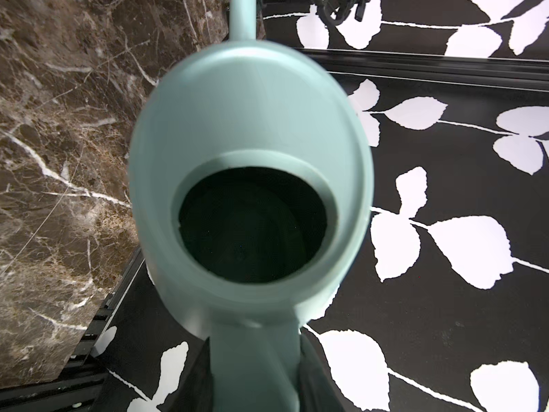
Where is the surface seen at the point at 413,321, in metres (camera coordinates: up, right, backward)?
(-0.152, 0.193, -0.341)

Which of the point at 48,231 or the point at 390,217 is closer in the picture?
the point at 48,231

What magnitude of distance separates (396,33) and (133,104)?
20.12 inches

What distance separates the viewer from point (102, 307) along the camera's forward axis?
341 millimetres

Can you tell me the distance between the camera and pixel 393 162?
0.450m

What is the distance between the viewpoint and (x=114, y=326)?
0.393 m

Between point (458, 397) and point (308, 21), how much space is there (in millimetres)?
660

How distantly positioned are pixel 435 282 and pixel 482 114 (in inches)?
12.34

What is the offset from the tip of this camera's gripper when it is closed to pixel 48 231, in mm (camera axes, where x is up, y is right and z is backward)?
(26, -246, -142)

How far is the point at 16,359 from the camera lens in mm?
234

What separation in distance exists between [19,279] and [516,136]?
2.412ft

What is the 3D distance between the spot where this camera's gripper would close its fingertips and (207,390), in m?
0.032

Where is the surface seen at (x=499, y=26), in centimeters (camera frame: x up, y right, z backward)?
(28.1, 37.5, -43.4)

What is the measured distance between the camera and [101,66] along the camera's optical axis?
245 millimetres

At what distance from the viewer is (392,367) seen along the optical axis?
0.323 metres

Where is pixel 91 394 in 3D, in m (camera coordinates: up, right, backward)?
(-0.287, -0.299, -0.342)

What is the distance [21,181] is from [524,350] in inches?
23.51

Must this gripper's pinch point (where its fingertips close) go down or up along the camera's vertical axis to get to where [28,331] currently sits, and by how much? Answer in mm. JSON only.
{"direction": "down", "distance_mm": 84}

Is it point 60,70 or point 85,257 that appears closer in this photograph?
point 60,70

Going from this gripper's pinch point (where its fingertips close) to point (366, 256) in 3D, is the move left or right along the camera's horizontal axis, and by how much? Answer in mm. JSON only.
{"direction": "right", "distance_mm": 156}

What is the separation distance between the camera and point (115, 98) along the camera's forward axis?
10.53 inches

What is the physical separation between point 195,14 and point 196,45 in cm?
3.6

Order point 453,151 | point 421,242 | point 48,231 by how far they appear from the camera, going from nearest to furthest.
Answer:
point 48,231 < point 421,242 < point 453,151

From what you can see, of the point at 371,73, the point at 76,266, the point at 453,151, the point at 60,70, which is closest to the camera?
the point at 60,70

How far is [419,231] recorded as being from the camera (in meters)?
0.391

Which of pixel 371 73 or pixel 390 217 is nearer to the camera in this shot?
pixel 390 217

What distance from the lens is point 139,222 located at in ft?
0.187
